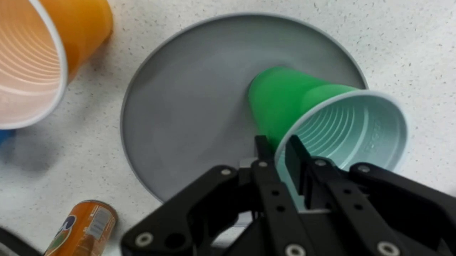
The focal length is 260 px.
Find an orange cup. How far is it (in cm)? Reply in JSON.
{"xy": [54, 30], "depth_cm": 12.2}
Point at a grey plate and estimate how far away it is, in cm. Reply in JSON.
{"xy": [189, 131], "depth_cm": 28.6}
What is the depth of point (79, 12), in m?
0.161
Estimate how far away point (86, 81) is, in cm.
25.8
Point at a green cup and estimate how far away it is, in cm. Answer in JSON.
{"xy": [346, 120], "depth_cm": 21.0}
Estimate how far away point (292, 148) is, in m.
0.149
